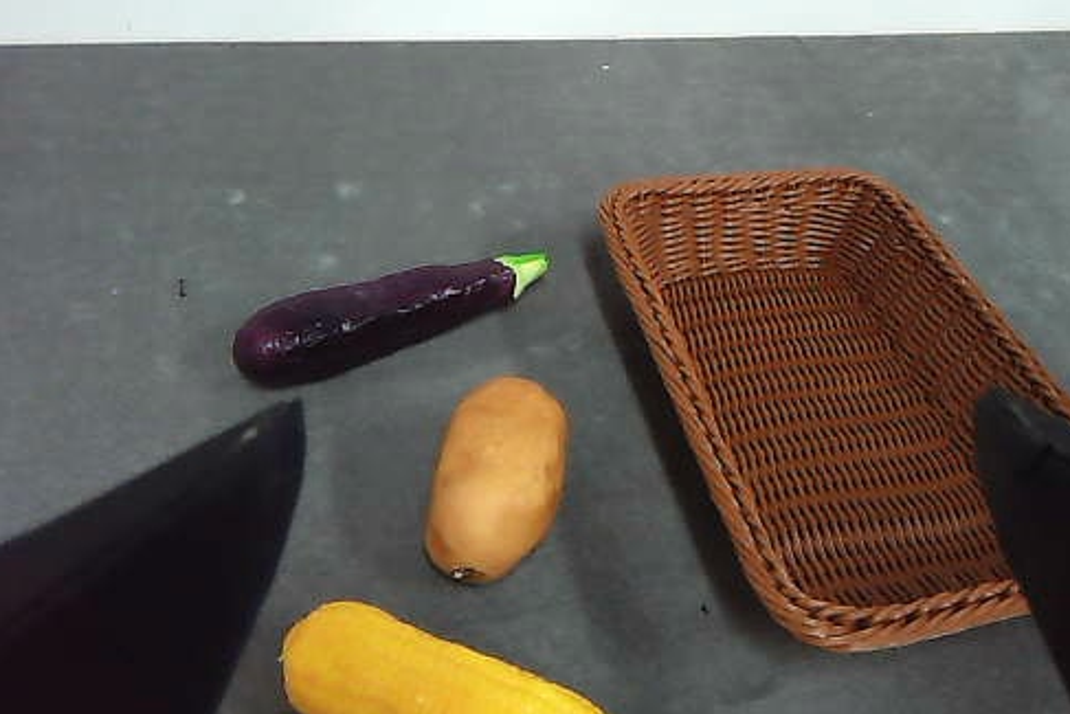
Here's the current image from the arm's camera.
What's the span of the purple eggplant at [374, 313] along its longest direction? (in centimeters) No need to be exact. About 17 cm
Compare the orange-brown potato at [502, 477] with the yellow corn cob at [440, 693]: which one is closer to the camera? The yellow corn cob
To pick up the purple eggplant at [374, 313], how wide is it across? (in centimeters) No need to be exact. About 4 cm
